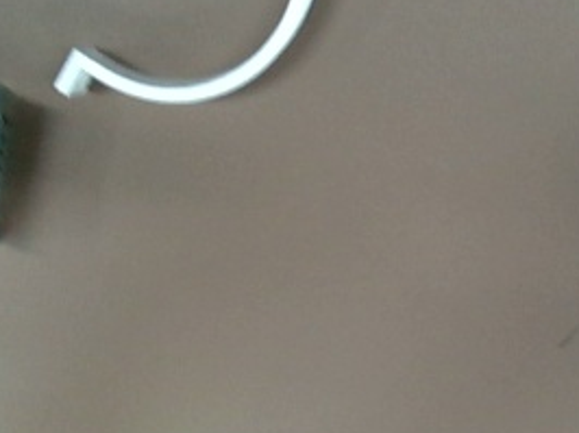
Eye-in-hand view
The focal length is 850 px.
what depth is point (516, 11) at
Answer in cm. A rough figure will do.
around 43 cm
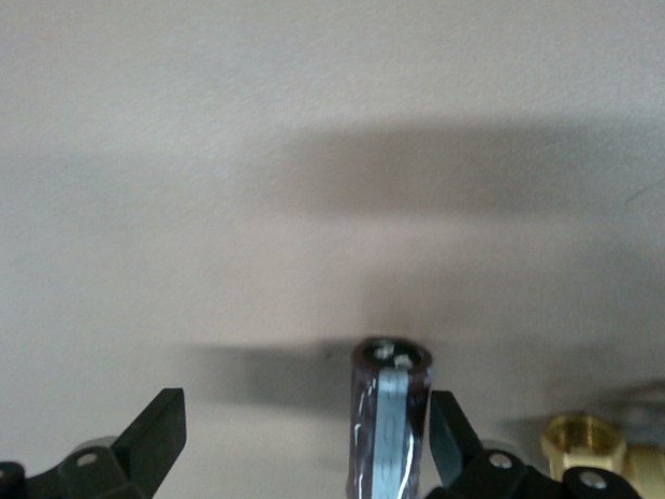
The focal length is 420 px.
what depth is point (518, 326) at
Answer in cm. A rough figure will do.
around 16 cm
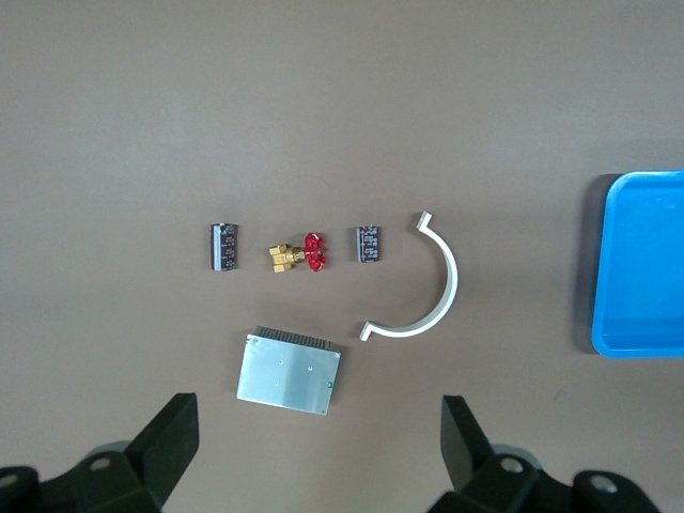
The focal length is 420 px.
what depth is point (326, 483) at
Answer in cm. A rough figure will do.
around 65 cm
